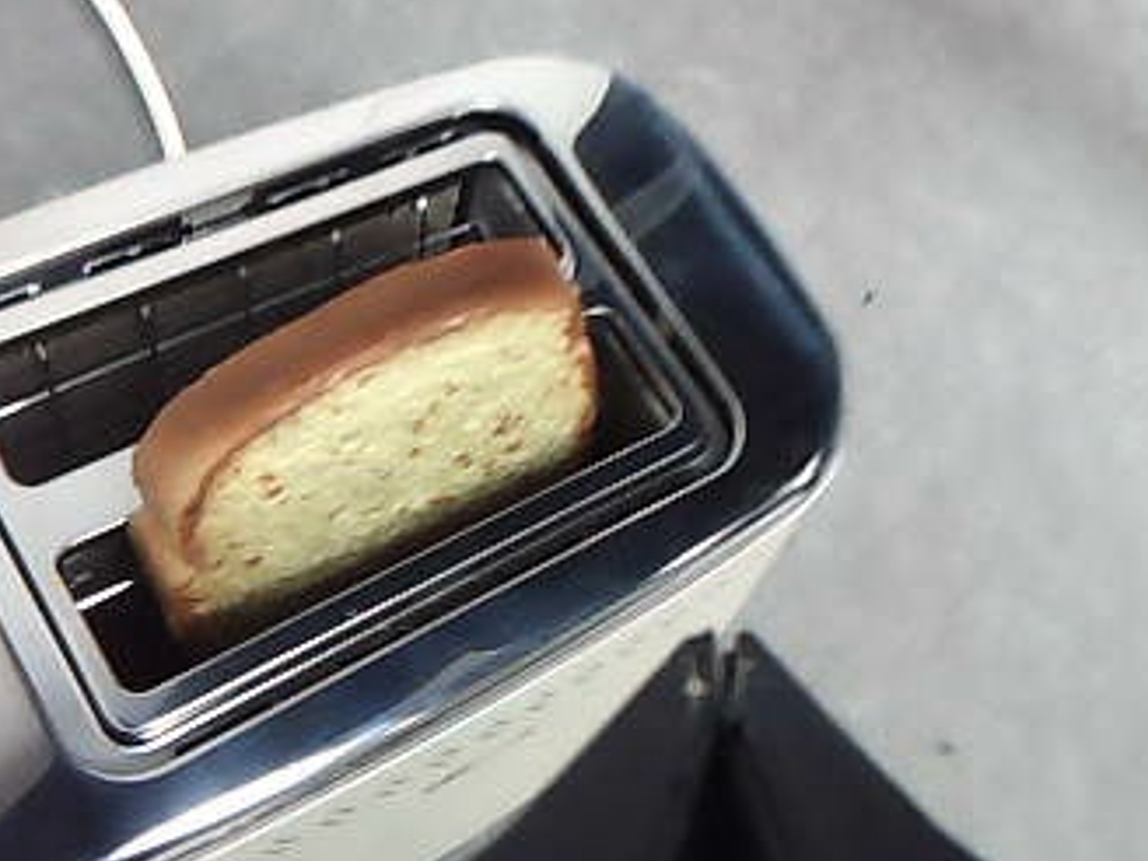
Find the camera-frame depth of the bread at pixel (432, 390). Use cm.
35.6 cm
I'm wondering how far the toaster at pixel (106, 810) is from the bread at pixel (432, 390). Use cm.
10.8 cm
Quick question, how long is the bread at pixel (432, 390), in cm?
10.9 cm
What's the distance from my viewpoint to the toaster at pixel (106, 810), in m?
0.314 m
